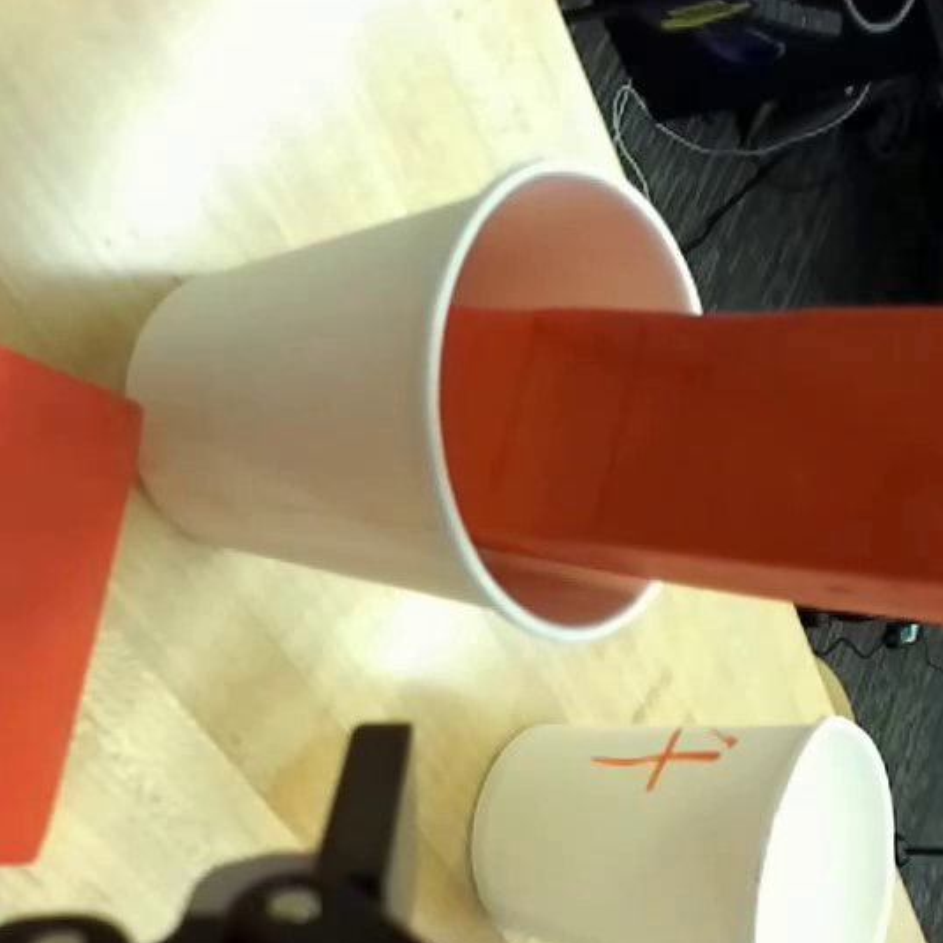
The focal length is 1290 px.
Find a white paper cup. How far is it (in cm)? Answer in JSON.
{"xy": [679, 846], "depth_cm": 30.0}
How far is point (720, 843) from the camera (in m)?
0.293
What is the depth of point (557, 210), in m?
0.220
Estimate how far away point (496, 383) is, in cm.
20.9
